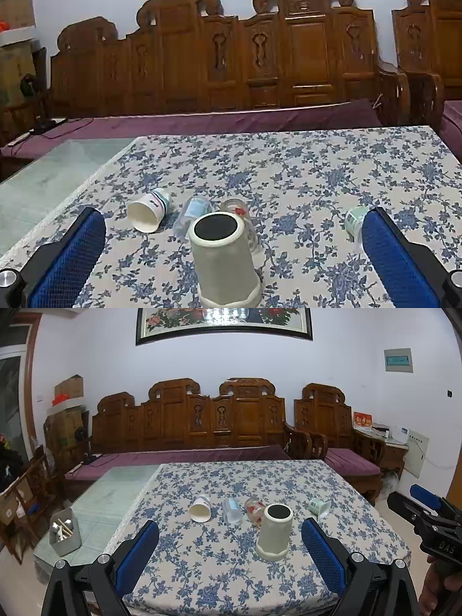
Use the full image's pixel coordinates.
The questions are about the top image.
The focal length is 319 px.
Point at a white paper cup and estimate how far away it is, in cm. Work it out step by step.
Location: (148, 210)
Opposite edges: (142, 196), (159, 227)
Size in pixels = sqrt((159 - 142)^2 + (227 - 196)^2) = 35 px
Real size ≈ 6.7 cm
Depth = focal length * real size / size in pixels = 319 * 6.7 / 35 = 61.1 cm
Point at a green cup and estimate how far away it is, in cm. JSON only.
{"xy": [354, 222], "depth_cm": 46.8}
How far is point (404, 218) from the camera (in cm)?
50.7
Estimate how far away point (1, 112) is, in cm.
165.5
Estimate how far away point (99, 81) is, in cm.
192.3
